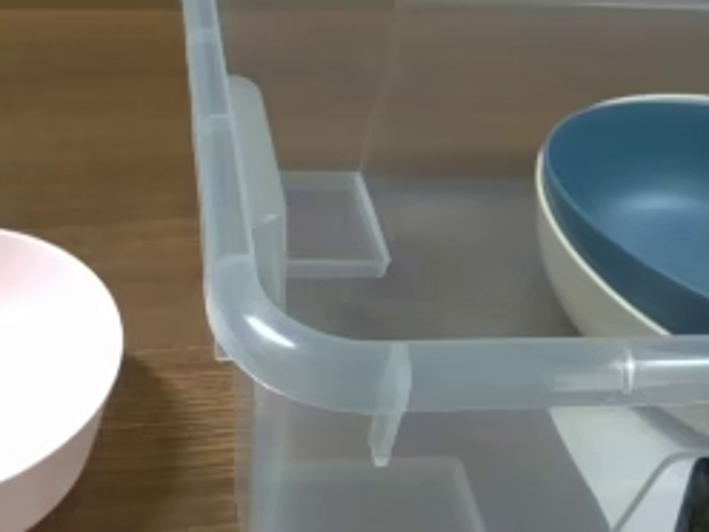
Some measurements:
Checking the surface at (541, 64) against the surface at (61, 413), the farther from the camera turns out to be the surface at (541, 64).
From the camera's viewpoint, the farther of the surface at (310, 484) and the surface at (290, 358) is the surface at (310, 484).
The surface at (538, 487) is at a depth of 20.9 centimetres.
